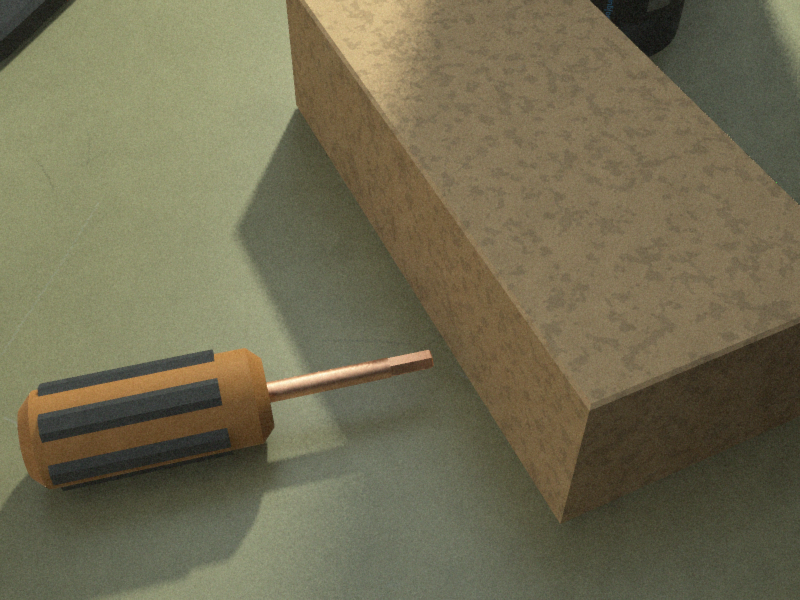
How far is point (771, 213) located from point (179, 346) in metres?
0.14

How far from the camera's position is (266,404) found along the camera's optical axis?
0.22 meters

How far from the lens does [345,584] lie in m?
0.21

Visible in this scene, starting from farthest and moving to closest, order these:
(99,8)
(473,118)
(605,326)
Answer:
(99,8) > (473,118) > (605,326)

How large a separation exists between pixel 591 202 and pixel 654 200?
0.045 ft

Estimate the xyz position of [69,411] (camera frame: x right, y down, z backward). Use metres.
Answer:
(-0.069, 0.023, -0.211)

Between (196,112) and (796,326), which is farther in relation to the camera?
(196,112)

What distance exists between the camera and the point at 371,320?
25.6 centimetres

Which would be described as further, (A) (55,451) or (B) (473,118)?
(B) (473,118)

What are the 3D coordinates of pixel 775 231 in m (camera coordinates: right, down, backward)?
(0.079, -0.014, -0.213)

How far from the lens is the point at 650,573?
0.21m

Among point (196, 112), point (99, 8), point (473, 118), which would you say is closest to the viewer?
point (473, 118)

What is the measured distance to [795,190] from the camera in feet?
0.94

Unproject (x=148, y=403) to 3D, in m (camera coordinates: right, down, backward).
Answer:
(-0.053, 0.022, -0.212)

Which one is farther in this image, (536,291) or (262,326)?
(262,326)

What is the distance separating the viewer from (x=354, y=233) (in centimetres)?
27.5

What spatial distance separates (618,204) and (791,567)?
0.277 ft

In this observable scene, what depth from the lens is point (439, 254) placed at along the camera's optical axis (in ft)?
0.77

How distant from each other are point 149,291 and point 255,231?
33 mm

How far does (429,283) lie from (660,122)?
0.07 m

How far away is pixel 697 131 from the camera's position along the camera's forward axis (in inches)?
9.20

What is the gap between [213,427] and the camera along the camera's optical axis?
0.22 meters

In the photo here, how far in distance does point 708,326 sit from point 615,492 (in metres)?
0.04
